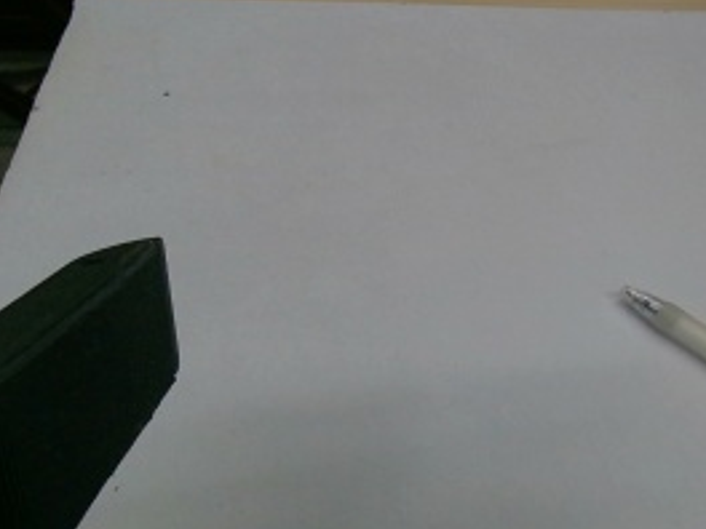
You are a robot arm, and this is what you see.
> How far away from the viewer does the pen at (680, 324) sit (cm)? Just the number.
21.0
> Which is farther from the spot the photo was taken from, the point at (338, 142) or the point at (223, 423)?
point at (338, 142)
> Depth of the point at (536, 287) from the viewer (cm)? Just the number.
23.0
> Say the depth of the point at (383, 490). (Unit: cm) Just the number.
17.8
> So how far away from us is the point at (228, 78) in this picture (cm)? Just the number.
31.7
